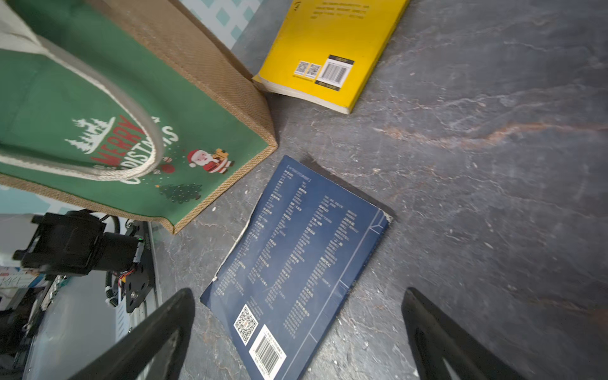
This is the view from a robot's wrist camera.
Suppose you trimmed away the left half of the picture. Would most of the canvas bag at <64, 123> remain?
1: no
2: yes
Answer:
1
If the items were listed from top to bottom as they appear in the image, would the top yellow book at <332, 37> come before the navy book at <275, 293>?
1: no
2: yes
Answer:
2
